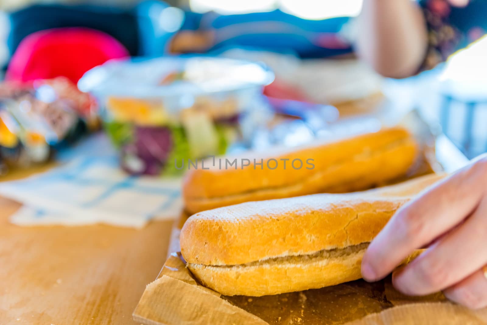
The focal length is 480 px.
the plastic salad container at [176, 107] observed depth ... 17.1 inches
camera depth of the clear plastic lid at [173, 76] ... 18.4 inches
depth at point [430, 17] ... 18.4 inches
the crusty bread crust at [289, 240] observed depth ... 11.9 inches
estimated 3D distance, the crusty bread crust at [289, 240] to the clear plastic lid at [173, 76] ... 9.2 inches
